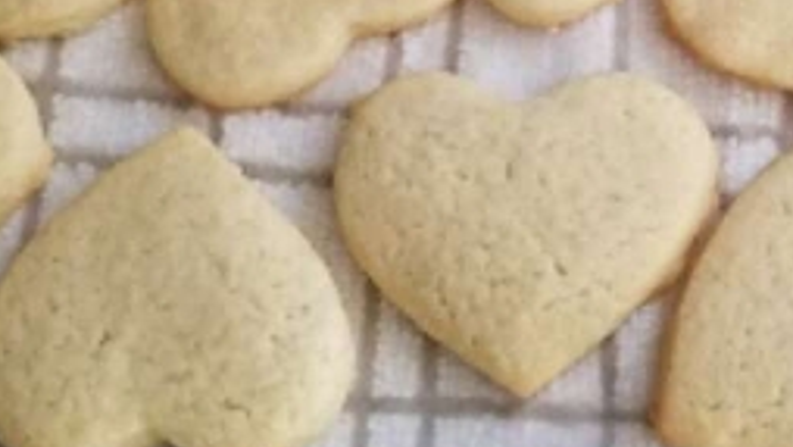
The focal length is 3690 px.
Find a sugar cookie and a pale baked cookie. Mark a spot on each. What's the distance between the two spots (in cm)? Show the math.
Sugar cookie: at (522, 210), depth ≈ 64.6 cm
Pale baked cookie: at (163, 323), depth ≈ 63.8 cm
Gap in the image plane ≈ 6.4 cm
Depth gap = 64.6 - 63.8 = 0.8 cm
Straight-line distance = √(gap in the image plane² + depth gap²) = √(6.4² + 0.8²) = 6.4 cm
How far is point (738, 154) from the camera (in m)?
0.660
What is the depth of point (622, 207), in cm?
64.6
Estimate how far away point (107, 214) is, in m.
0.647
